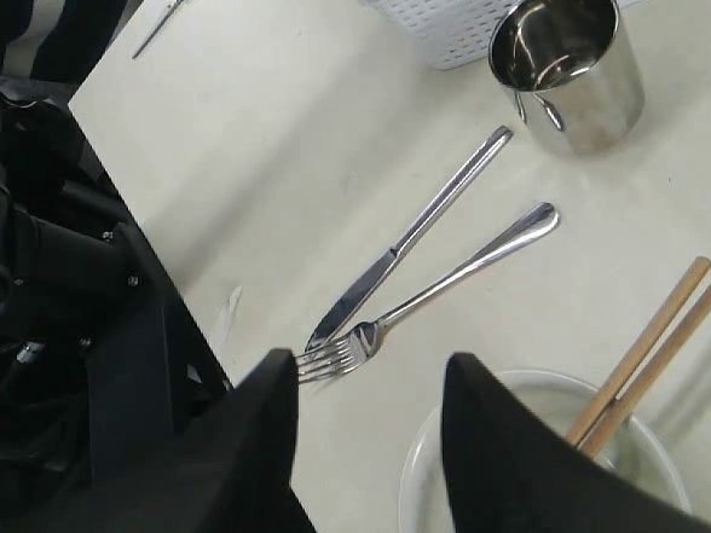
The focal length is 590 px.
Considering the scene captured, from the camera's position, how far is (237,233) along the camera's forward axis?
512mm

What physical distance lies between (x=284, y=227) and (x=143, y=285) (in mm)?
143

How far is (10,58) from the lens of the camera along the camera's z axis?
4.093ft

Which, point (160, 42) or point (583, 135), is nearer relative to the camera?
point (583, 135)

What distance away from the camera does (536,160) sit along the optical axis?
377mm

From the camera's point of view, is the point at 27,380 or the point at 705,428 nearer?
the point at 705,428

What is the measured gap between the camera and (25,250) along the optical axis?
18.35 inches

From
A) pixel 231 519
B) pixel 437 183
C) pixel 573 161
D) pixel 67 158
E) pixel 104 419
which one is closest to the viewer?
pixel 231 519

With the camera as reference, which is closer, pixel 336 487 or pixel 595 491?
pixel 595 491

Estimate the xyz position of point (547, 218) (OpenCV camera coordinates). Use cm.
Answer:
(11.6, -2.9, 36.0)

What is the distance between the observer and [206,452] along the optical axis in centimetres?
7.8

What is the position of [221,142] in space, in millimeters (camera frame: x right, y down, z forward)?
(-128, -119, 568)

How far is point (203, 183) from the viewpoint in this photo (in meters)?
0.56

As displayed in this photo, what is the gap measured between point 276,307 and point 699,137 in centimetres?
30.0

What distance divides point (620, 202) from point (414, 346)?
149mm

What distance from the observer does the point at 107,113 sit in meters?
0.71

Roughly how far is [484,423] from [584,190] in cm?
29.7

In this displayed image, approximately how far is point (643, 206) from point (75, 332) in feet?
1.50

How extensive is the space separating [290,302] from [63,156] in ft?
4.48

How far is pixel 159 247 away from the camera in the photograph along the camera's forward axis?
1.864 ft

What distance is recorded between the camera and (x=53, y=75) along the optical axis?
4.319ft

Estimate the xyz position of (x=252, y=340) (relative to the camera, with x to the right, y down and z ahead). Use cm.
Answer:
(-8.0, 5.7, 46.3)

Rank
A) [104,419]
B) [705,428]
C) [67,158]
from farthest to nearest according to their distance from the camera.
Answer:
[67,158], [104,419], [705,428]
